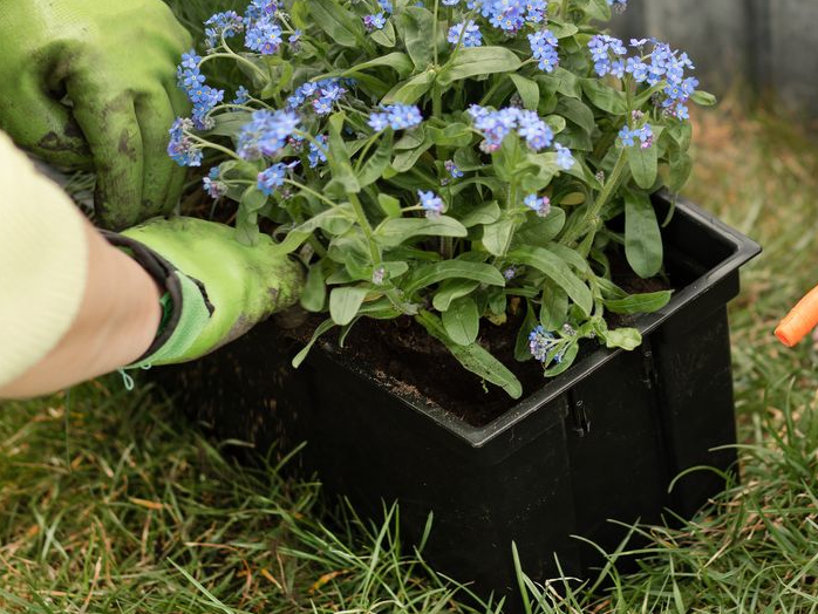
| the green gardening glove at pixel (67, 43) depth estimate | 4 ft |
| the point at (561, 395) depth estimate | 4 ft |
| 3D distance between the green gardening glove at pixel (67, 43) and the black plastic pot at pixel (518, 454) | 1 ft |
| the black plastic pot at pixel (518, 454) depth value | 4 ft |
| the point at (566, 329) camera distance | 4 ft |
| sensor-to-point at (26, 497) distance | 5 ft |
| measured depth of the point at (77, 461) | 5 ft |
